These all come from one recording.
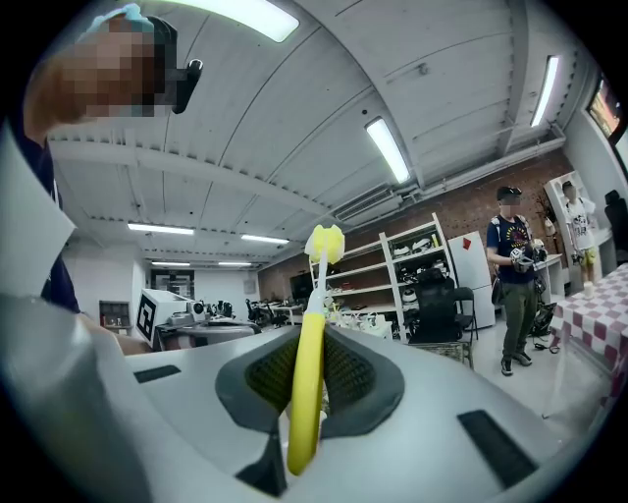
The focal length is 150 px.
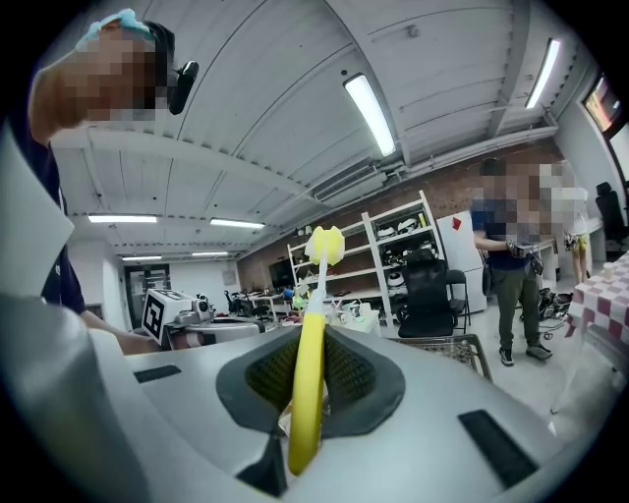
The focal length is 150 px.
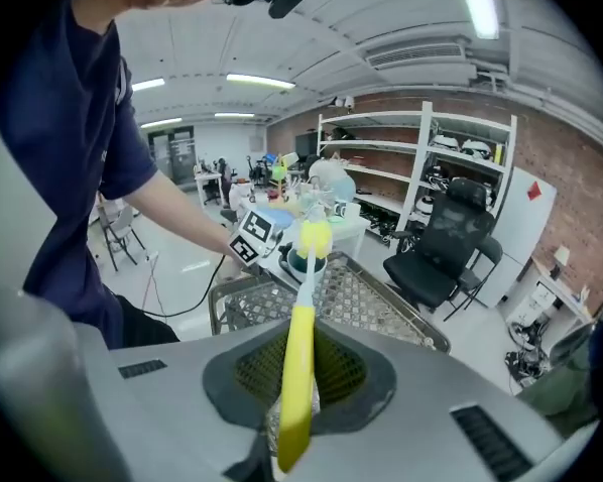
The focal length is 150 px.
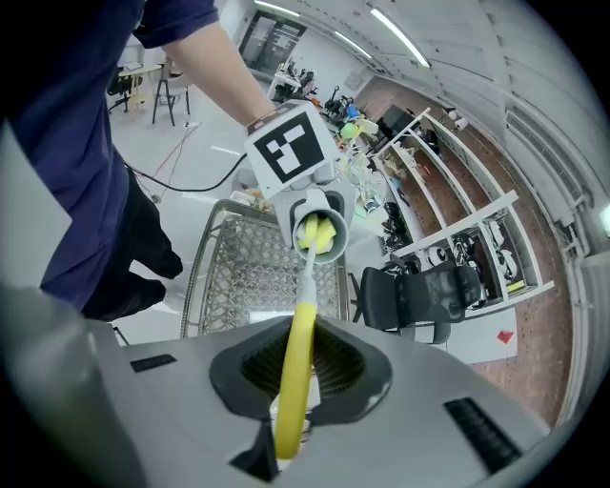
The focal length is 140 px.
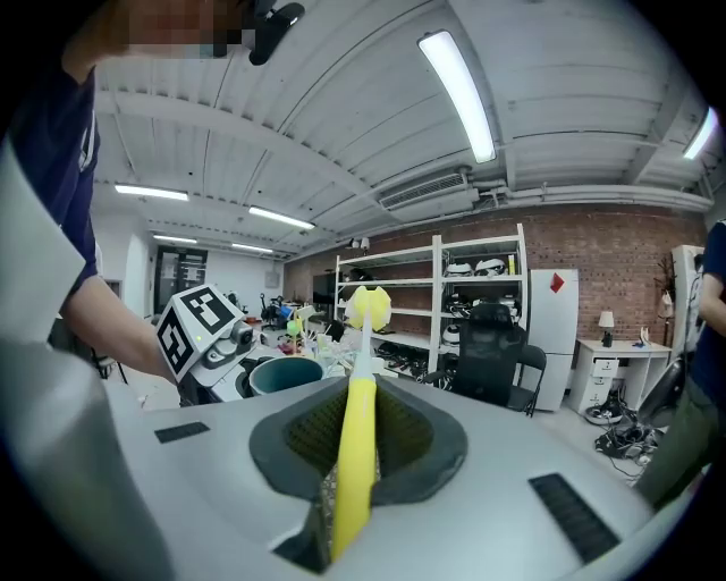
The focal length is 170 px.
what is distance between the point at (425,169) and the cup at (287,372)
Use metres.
2.18 m or so.

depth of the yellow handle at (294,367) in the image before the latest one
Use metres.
Close to 0.06 m.

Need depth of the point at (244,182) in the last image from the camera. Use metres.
It's 2.00 m away.

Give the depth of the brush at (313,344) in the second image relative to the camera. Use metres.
It's roughly 0.09 m from the lens.

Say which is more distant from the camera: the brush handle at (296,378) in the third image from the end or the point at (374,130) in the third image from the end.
The point at (374,130) in the third image from the end is deeper.

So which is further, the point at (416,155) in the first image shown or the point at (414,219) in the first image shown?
The farther one is the point at (414,219) in the first image shown.

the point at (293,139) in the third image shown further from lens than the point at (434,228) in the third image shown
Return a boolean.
true

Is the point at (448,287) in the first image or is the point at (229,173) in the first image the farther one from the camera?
My answer is the point at (229,173) in the first image.

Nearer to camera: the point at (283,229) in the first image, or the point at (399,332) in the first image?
The point at (399,332) in the first image sits closer.

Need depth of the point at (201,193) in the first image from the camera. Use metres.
Around 1.86 m.

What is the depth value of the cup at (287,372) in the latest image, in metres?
0.20 m from the camera.

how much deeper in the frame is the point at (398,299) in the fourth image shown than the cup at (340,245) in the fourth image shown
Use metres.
Looks like 0.95 m.

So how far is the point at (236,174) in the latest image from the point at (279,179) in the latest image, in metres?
0.64 m or so.

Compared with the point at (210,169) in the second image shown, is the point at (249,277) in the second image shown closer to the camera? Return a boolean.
false

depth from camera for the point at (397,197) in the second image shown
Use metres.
The point at (397,197) in the second image shown sits about 2.58 m away.

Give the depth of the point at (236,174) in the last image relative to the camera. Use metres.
Approximately 1.79 m.

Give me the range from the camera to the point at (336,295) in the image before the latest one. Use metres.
Close to 0.59 m.

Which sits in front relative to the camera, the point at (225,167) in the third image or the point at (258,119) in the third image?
That would be the point at (225,167) in the third image.

